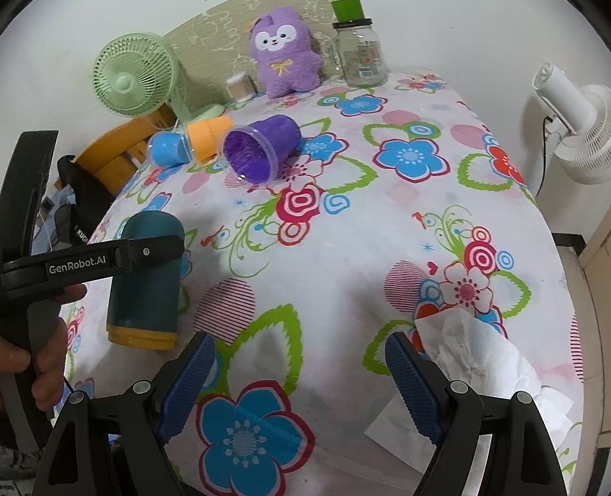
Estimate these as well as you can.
viewer distance to the surface at (270,215):
24.1 centimetres.
greater camera distance (the surface at (397,120), the surface at (332,211)):
The surface at (397,120).
the surface at (228,363) depth value:
16.1 centimetres.
